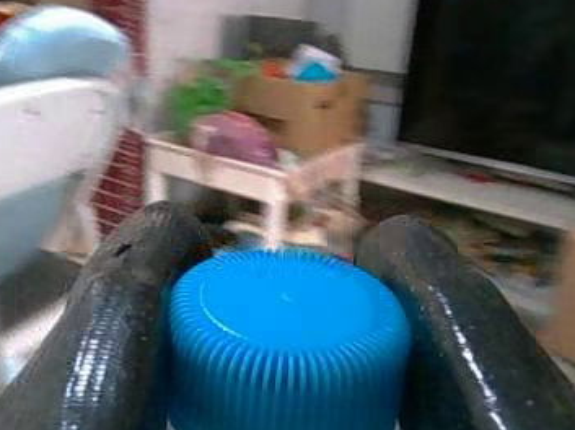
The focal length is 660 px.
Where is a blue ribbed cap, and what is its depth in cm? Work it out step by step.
Pixel: (290, 341)
Endpoints: (173, 368), (403, 368)
Span in the image = 403 - 173 = 230 px
Physical span: about 2.5 cm
Distance = focal length * physical span / span in the image = 660 * 2.5 / 230 = 7.2 cm
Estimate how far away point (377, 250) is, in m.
0.09
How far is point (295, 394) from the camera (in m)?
0.07
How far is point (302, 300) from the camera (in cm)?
7.7
